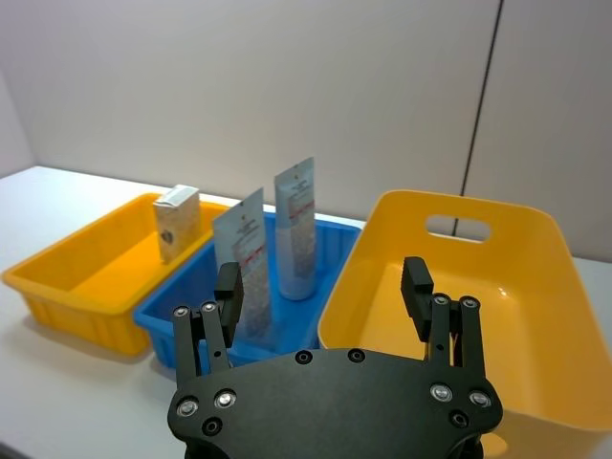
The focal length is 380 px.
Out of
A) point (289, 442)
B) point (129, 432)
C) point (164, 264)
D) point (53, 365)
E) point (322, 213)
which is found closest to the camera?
point (289, 442)

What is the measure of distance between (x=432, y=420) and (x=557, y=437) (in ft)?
0.532

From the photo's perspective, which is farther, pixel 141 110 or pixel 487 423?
pixel 141 110

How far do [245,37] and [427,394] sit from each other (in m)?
0.574

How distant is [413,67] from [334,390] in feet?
1.575

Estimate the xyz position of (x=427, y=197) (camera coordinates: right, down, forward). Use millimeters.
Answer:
(143, -36, 446)

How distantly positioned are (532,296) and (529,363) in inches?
2.91

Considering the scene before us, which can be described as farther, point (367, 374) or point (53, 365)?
point (53, 365)

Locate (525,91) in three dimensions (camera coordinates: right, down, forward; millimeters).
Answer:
(267, -168, 456)

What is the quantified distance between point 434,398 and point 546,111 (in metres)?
0.480

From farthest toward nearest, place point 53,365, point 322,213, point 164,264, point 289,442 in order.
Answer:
1. point 322,213
2. point 164,264
3. point 53,365
4. point 289,442

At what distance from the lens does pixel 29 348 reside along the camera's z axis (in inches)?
15.94

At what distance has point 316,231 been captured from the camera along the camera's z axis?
0.495m

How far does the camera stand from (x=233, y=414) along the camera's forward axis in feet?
0.334

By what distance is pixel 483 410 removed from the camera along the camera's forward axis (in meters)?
0.100

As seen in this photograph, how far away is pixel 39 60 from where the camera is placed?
73.2 cm

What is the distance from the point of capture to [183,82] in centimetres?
63.7

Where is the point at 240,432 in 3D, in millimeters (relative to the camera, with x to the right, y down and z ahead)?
(-17, 53, 97)

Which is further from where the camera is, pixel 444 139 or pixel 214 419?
pixel 444 139

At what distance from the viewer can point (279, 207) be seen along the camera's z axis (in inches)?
15.52

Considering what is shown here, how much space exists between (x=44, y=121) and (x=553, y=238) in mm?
962

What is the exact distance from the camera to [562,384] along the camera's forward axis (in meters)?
0.286

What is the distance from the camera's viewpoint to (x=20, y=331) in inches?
16.78
